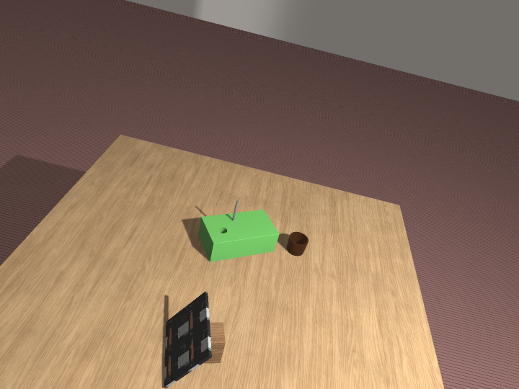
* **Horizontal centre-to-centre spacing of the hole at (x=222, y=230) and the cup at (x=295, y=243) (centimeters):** 18.4
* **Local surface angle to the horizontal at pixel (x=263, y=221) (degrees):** 0
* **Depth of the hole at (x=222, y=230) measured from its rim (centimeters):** 1.5
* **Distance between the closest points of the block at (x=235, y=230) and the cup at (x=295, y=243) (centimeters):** 3.2
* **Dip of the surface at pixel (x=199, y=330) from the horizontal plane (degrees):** 55
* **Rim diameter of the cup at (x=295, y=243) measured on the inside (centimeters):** 4.1
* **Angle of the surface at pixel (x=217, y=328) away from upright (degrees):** 90
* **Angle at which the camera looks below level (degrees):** 35
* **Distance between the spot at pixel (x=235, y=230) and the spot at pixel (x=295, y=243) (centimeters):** 17.1
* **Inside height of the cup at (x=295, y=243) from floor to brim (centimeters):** 3.2
